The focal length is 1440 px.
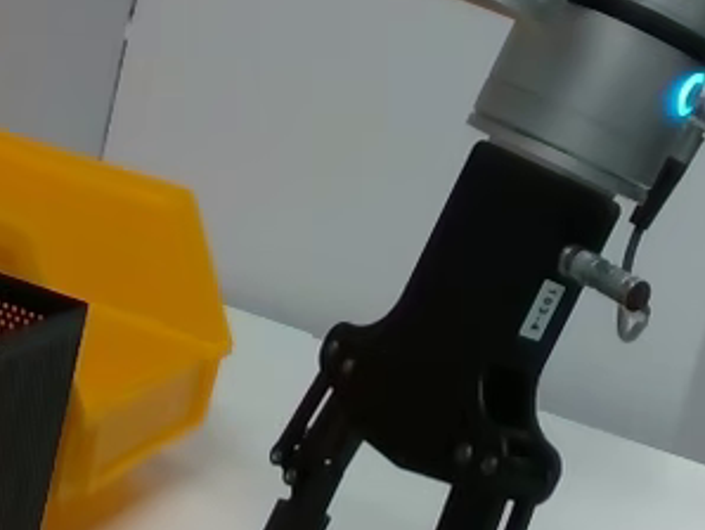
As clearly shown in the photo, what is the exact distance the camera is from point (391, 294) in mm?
928

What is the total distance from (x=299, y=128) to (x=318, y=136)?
1.3cm

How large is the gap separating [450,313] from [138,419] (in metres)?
0.163

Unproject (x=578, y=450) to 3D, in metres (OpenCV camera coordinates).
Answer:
(0.126, 0.104, 0.815)

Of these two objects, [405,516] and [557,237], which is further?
[405,516]

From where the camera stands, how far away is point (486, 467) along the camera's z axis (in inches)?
16.75

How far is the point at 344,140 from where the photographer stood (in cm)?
91.6

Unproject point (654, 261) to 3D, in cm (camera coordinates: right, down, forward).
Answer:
(18.3, -0.2, 88.6)

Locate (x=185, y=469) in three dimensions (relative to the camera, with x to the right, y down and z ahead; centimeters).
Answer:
(-7.4, 9.1, 64.0)

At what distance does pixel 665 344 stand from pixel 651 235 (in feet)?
0.224

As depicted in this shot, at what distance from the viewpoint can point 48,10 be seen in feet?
2.739

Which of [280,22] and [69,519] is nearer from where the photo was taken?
[69,519]

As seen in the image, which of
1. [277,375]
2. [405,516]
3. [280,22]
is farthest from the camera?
[280,22]

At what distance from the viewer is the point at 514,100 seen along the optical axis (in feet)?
1.378

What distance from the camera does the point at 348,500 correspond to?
0.652 m

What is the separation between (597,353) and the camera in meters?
0.904

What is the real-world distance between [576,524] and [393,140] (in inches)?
11.90

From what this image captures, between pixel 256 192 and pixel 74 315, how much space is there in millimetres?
503

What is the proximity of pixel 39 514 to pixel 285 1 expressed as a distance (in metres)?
0.514

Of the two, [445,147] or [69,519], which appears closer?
[69,519]

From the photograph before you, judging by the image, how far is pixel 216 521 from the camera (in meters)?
0.594

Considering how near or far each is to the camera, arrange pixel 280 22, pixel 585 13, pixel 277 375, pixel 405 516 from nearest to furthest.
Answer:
1. pixel 585 13
2. pixel 405 516
3. pixel 277 375
4. pixel 280 22

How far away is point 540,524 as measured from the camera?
687 mm
